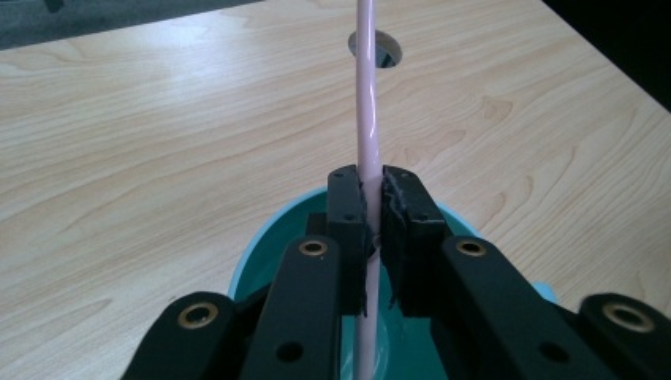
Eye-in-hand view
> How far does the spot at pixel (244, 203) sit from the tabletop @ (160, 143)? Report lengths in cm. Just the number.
6.7
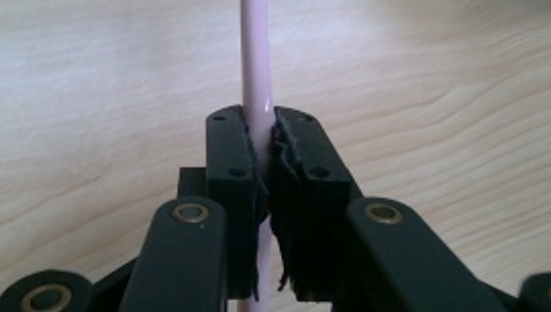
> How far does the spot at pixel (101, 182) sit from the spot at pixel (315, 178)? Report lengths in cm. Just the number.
10.5
